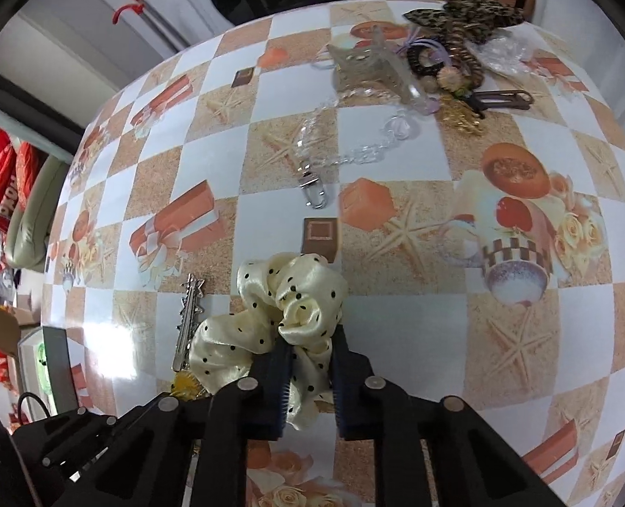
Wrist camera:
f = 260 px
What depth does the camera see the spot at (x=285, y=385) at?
The camera is 0.077 metres from the spot at (x=285, y=385).
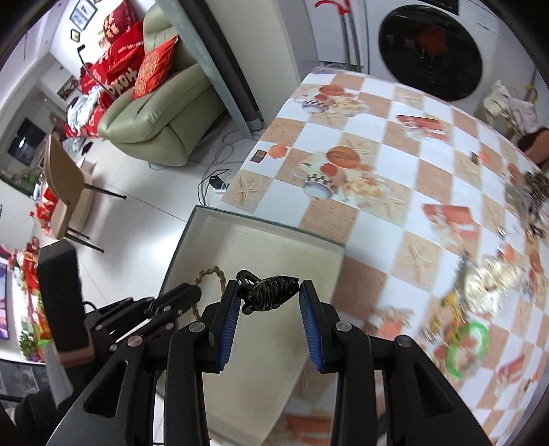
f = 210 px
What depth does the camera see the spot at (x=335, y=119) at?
The camera is 0.313 metres from the spot at (x=335, y=119).
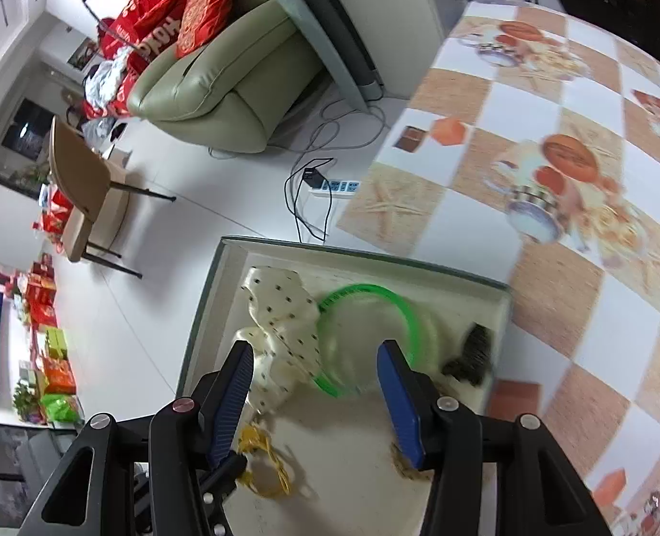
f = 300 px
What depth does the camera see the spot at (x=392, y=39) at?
The camera is 0.663 metres from the spot at (x=392, y=39).
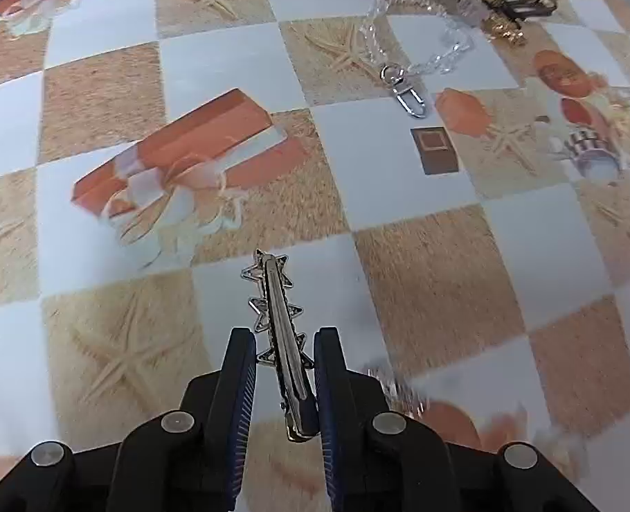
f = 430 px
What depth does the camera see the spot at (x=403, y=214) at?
The camera is 0.181 metres from the spot at (x=403, y=214).
